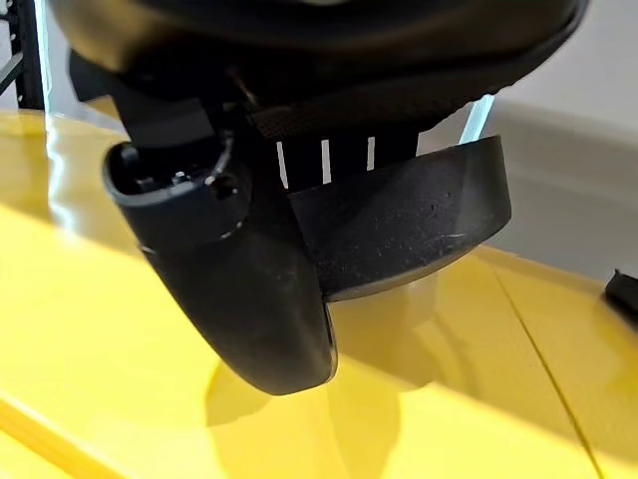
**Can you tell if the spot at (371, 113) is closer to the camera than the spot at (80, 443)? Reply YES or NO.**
YES.

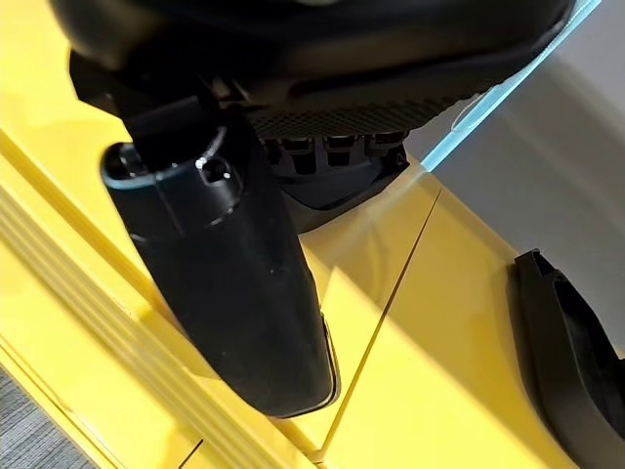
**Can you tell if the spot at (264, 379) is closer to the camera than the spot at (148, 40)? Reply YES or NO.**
NO.

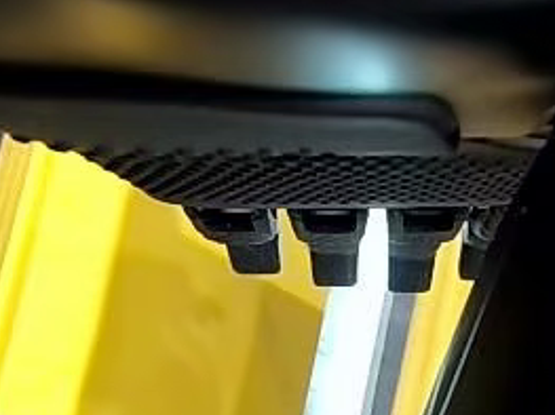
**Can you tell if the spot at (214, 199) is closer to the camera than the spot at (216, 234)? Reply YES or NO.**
YES.

